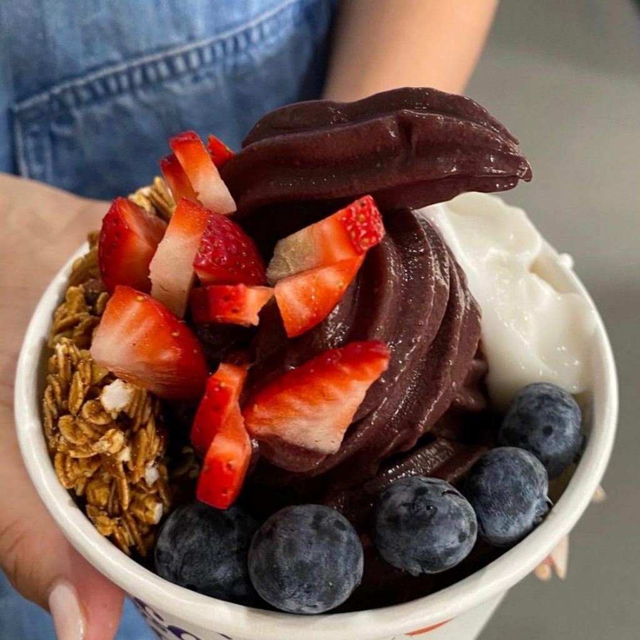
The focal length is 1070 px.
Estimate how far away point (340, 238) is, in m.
0.169
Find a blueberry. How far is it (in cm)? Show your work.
Location: (305, 559)
Endpoints: (249, 570), (362, 547)
Span in the image = √((362 − 249)² + (570 − 547)²) = 115 px
Actual span ≈ 1.8 cm
Distance from the camera = focal length × actual span / span in the image = 1070 × 1.8 / 115 = 16.7 cm
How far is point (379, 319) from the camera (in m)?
0.177
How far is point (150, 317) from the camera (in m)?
0.172
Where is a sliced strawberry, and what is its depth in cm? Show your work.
Location: (317, 398)
Endpoints: (254, 436), (389, 352)
Span in the image = √((389 − 254)² + (436 − 352)²) = 159 px
Actual span ≈ 2.5 cm
Distance from the camera = focal length × actual span / span in the image = 1070 × 2.5 / 159 = 16.8 cm
